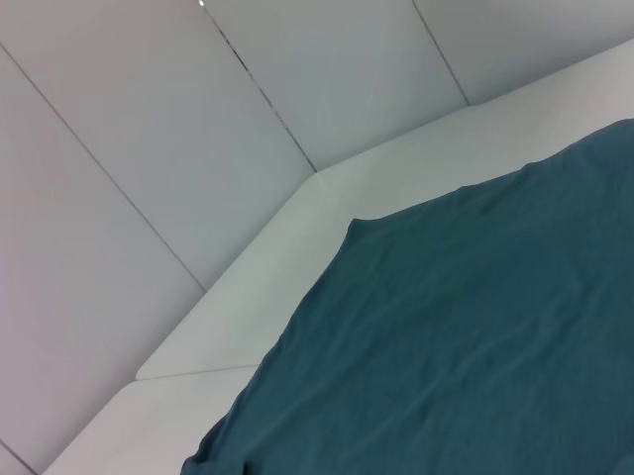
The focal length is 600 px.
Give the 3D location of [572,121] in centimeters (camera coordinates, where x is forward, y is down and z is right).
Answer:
(72.1, -14.2, 29.7)

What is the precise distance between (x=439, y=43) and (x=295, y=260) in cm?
41.9

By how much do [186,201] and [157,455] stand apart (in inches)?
20.62

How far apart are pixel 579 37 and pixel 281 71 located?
0.534m

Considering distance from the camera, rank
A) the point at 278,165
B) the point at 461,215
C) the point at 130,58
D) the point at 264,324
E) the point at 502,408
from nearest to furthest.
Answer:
the point at 502,408
the point at 461,215
the point at 264,324
the point at 130,58
the point at 278,165

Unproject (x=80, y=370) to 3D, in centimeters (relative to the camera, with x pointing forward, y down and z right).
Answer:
(93.1, 20.0, -37.2)

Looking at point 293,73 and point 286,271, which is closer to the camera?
point 286,271

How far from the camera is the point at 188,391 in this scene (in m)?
0.752

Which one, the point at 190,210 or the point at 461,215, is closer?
the point at 461,215

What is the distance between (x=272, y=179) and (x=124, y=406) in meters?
0.547

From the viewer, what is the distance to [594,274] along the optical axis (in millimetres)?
462

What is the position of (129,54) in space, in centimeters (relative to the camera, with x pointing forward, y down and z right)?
(102.6, -31.5, -32.7)

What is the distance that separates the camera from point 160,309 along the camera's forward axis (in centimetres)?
102.9

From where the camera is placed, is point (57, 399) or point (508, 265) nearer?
point (508, 265)

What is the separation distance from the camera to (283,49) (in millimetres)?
1122

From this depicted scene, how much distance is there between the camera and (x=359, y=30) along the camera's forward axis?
102.0 cm

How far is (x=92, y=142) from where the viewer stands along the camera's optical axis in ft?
3.189

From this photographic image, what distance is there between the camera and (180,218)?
1070mm

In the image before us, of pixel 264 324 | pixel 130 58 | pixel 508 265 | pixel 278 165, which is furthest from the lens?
pixel 278 165

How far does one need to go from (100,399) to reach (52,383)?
0.254ft

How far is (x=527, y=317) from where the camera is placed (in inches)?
18.41

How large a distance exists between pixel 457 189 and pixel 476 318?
0.267 meters

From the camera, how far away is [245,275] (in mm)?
1007
